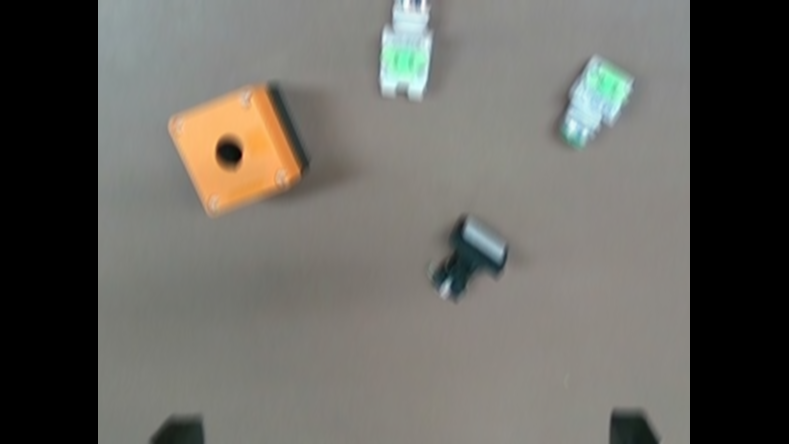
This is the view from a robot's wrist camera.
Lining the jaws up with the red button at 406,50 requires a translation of 3 centimetres to the left and 12 centimetres up.
